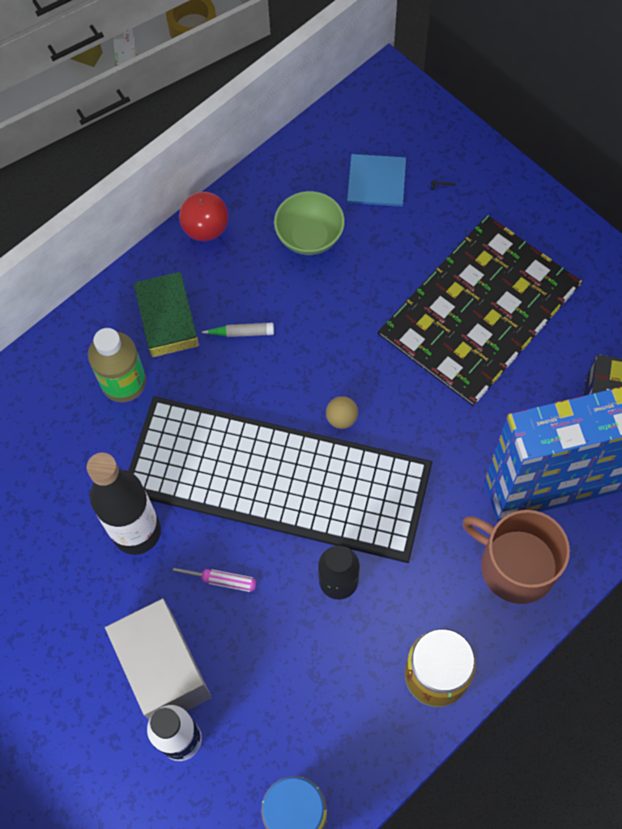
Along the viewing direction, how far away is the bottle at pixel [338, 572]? 132 centimetres.
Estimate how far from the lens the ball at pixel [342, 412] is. 145 centimetres.
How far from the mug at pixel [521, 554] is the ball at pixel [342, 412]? 27 centimetres.
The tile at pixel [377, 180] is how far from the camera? 161 centimetres.
